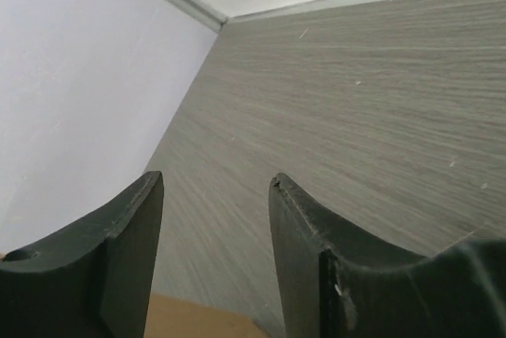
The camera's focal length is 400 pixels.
Give the horizontal offset in the image from the fingertips to the cardboard near (189,326). Use centimeters. Use a full sentence.
With respect to the gripper tips, the lateral displacement of the cardboard near (189,326) is 1.4 cm to the left.
Looking at this photo, what's the depth of the cardboard near (189,326)? Use centimeters. Use a full sentence.
Measured from the camera, the cardboard near (189,326) is 21.3 cm away.
